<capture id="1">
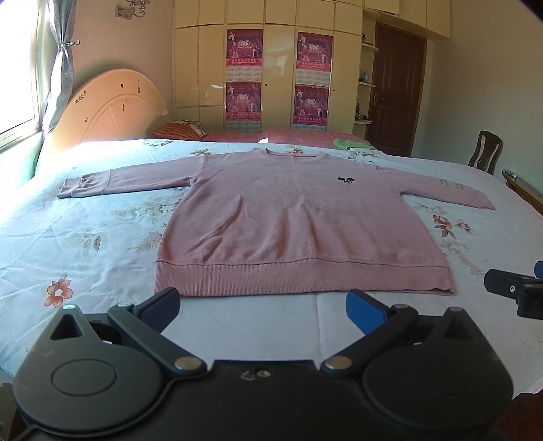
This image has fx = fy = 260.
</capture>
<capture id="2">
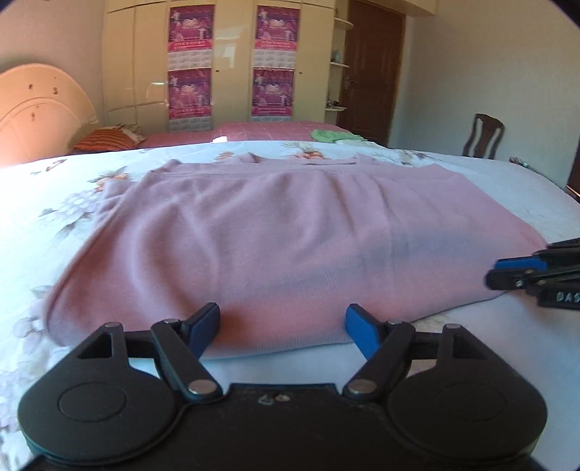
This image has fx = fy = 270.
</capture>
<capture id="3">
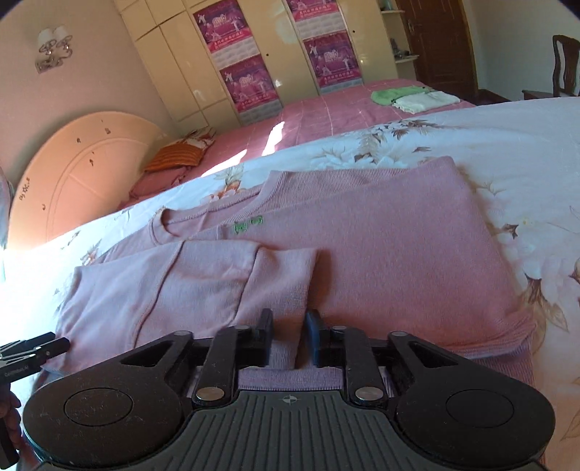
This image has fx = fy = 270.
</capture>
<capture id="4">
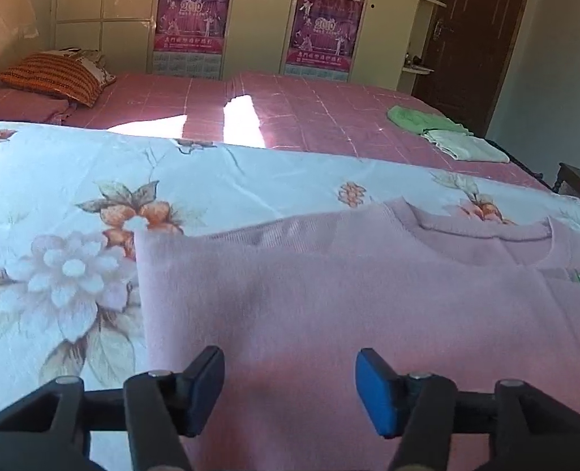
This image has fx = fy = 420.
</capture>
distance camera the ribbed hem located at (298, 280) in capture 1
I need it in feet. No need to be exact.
1 foot
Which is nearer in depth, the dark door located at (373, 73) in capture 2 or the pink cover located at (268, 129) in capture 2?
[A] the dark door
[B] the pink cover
[B]
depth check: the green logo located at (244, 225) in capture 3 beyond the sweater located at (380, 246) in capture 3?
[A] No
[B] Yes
[B]
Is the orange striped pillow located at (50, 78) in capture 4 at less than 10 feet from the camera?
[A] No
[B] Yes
[B]
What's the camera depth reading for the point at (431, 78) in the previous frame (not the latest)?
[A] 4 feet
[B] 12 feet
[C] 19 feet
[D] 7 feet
[D]
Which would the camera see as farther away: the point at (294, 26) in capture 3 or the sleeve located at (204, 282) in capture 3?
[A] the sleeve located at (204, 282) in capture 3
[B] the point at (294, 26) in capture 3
[B]
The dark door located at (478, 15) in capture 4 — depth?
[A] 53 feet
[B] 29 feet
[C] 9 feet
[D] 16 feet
[C]
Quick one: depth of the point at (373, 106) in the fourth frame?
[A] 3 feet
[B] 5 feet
[B]
